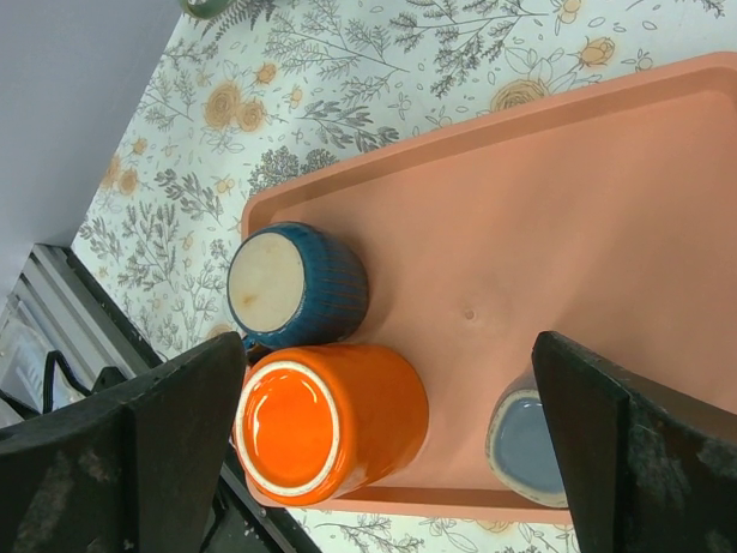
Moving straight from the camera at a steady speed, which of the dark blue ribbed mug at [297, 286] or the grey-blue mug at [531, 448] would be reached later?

The dark blue ribbed mug

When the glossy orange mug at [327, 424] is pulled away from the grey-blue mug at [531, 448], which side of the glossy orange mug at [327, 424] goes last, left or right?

Right

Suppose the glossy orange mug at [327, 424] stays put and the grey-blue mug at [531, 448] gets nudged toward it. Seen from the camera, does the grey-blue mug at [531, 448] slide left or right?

Left

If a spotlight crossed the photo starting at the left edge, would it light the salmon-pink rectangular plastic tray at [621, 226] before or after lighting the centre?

After

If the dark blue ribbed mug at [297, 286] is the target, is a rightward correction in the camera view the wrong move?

Yes

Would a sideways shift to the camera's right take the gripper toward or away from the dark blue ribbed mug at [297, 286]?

Away from

